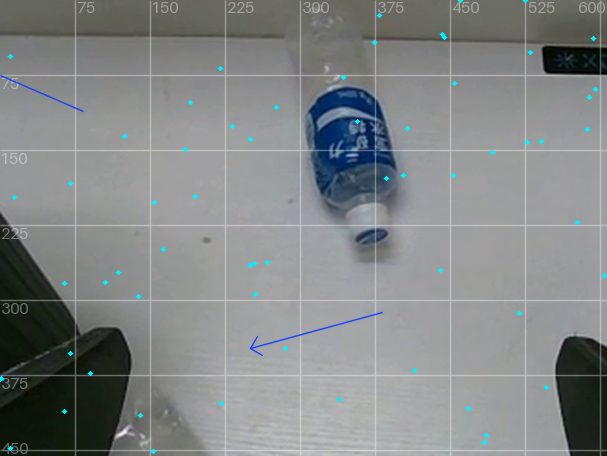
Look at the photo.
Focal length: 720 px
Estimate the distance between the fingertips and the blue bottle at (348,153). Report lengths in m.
0.395 m

